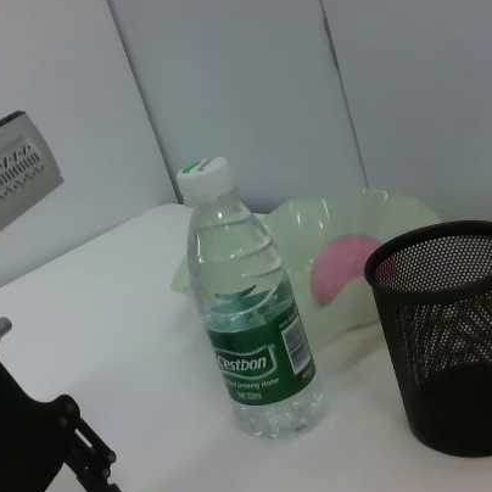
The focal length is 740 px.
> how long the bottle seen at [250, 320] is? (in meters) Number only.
0.180
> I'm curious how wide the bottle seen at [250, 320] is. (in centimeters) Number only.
5.8
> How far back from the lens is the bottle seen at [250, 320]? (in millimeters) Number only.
437
